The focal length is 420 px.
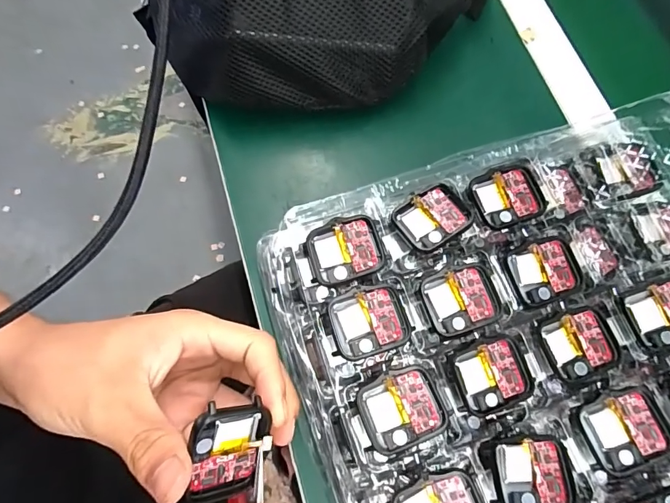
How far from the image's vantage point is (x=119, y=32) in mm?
1216

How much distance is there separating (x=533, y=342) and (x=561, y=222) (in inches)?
3.28

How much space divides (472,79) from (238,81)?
21.1 cm

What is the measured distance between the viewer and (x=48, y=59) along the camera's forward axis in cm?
121.0

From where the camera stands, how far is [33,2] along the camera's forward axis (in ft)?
4.125

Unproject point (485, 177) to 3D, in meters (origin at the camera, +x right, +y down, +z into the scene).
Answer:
(0.098, -0.048, 0.274)

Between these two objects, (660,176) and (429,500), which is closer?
(429,500)

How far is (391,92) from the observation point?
0.345m

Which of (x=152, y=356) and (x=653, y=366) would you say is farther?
(x=653, y=366)

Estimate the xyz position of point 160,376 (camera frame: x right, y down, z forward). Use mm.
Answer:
(-87, 62, 209)

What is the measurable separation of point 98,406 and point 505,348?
0.210m

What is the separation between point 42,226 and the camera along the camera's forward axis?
3.579ft

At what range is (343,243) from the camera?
256 mm

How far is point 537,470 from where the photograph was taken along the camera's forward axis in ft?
0.731

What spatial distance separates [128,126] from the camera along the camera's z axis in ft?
3.775

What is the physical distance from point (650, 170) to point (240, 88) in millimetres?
300

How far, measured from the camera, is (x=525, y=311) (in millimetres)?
250

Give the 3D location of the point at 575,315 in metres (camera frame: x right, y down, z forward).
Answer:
(0.142, 0.038, 0.249)

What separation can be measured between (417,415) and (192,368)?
124mm

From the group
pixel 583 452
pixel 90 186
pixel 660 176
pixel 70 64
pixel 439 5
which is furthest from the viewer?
pixel 70 64

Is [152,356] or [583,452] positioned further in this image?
[583,452]

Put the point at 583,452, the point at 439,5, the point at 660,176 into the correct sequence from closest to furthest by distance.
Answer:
the point at 583,452 < the point at 660,176 < the point at 439,5

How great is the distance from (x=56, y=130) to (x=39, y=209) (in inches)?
8.52
